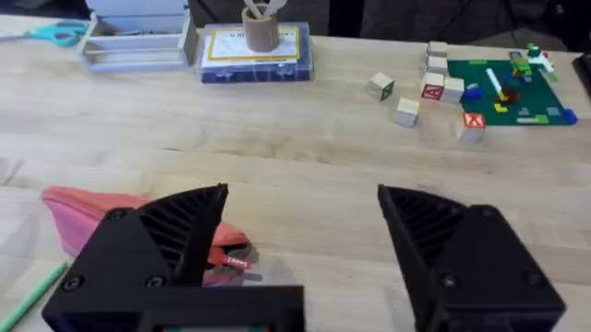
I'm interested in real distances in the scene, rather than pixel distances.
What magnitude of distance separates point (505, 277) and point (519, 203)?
414mm

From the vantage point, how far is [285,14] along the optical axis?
2.02 meters

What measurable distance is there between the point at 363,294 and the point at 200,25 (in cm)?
203.5

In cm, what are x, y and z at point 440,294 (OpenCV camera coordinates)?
(4.2, 4.0, 10.1)

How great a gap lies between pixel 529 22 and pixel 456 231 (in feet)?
8.32

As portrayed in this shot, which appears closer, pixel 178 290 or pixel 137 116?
pixel 178 290

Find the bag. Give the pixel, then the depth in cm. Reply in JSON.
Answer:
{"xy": [75, 217], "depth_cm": 35.1}

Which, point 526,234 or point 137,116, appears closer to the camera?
point 526,234

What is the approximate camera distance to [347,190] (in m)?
0.46

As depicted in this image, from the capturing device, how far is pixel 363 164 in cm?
48.8

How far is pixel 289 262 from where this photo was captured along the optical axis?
405 mm

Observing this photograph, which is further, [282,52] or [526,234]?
[282,52]

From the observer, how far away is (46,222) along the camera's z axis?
0.44 meters

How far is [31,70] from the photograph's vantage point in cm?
62.1

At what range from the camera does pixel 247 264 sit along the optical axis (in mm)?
356

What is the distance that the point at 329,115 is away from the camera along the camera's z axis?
0.55m

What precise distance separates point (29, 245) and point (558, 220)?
2.205 ft

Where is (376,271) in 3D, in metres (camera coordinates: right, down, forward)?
(0.091, 0.130, 0.398)

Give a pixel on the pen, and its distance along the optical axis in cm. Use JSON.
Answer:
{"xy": [32, 295], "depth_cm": 37.8}
